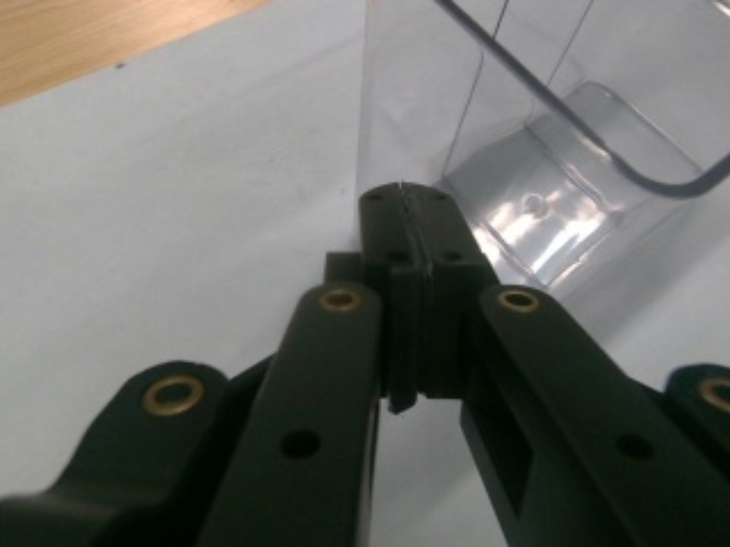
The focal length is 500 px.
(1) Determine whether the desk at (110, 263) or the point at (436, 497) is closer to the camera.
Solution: The point at (436, 497).
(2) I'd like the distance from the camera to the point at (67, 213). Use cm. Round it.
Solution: 16cm.
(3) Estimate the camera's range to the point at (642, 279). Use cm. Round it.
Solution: 17cm.
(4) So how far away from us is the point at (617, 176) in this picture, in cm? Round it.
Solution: 18cm.
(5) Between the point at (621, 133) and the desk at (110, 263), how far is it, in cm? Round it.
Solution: 19cm.
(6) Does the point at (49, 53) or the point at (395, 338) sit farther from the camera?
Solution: The point at (49, 53).
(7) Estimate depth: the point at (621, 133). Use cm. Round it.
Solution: 19cm.
